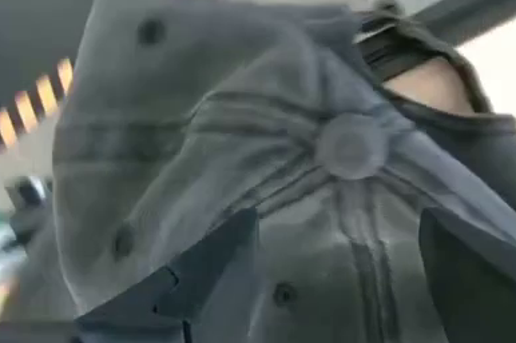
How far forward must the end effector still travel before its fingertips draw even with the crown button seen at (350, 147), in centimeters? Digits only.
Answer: 2.2
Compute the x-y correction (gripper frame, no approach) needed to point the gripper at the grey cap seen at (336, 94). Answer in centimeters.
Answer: 0.2 to the left / 2.9 up
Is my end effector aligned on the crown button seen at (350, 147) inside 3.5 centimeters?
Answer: yes
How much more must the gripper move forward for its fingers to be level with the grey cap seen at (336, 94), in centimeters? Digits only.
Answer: 3.4
